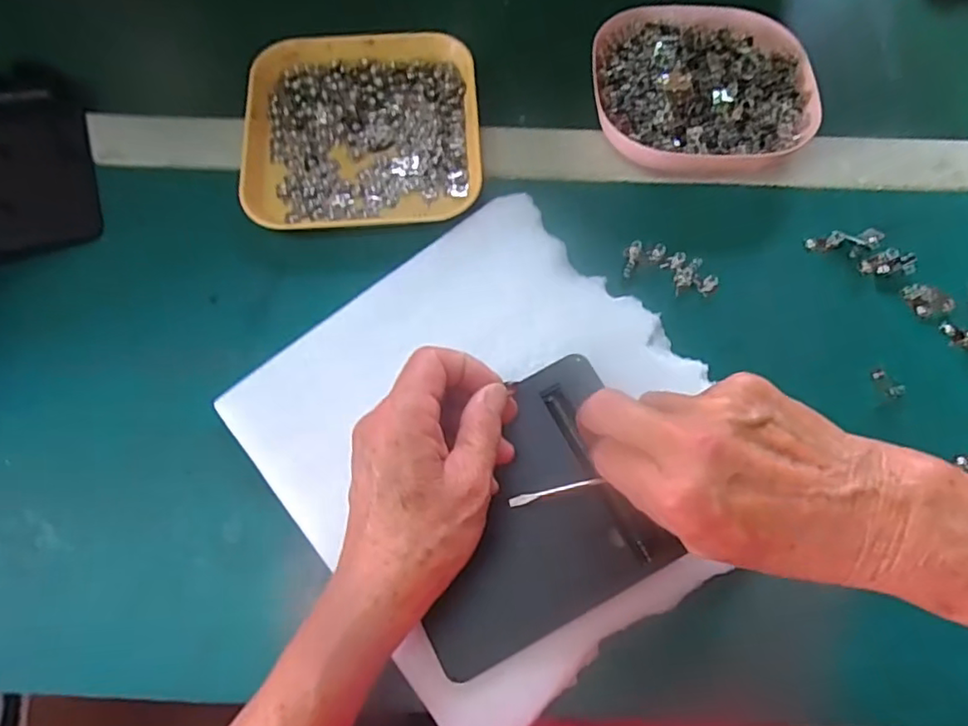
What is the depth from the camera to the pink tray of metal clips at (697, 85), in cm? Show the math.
Edge pixels: (594, 88), (818, 88)
True size parallel to the image plane: about 14.4 cm
Size in pixels = 818 - 594 = 224 px
Focal length: about 620 px
Depth = focal length * true size / size in pixels = 620 * 14.4 / 224 = 39.9 cm
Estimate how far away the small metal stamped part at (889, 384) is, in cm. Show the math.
Edge pixels: (871, 371), (902, 396)
True size parallel to the image plane: about 2.2 cm
Size in pixels = sqrt((902 - 871)^2 + (396 - 371)^2) = 40 px
Depth = focal length * true size / size in pixels = 620 * 2.2 / 40 = 34.1 cm
